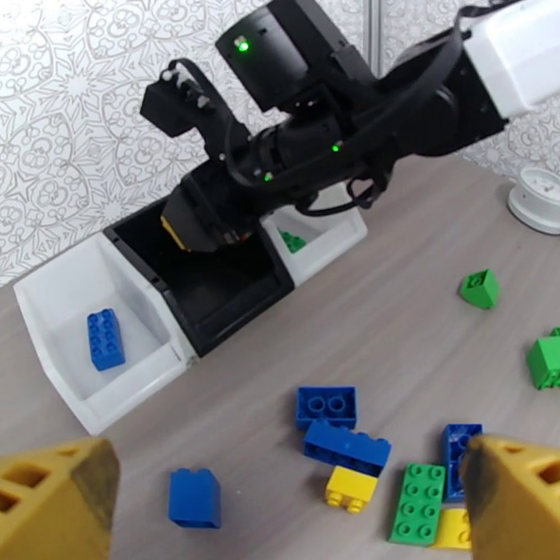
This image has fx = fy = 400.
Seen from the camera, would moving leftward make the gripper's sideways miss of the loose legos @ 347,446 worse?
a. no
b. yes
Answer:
b
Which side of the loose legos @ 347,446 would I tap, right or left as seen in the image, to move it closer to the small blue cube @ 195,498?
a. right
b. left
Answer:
a
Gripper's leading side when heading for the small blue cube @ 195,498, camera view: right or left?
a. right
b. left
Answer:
b
